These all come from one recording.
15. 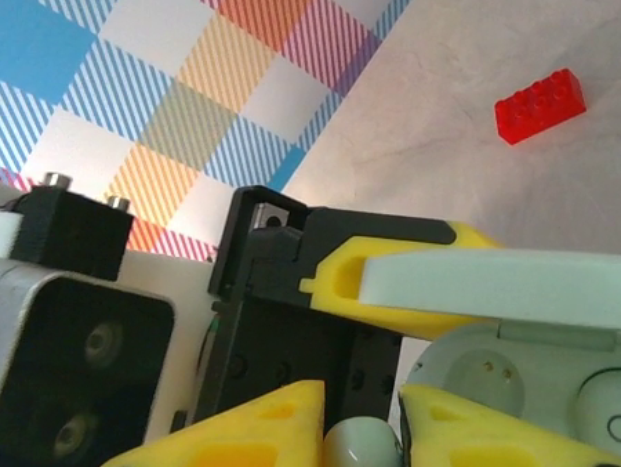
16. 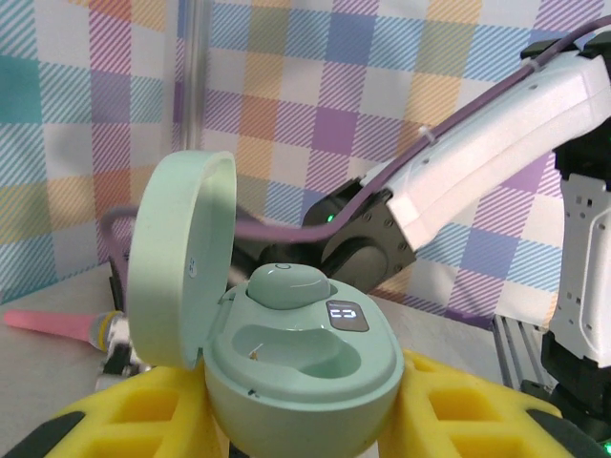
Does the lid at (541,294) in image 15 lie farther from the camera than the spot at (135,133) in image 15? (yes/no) no
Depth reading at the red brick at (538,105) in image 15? 38.7 cm
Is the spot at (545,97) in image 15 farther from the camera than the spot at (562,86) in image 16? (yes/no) yes
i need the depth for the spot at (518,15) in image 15 46.4 cm
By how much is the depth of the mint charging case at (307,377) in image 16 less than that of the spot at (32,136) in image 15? 52.9 cm
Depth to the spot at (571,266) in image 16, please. 37.1 cm
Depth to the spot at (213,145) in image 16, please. 88.5 cm
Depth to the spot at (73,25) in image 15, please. 54.9 cm
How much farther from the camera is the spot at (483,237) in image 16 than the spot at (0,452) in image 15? 63.2 cm
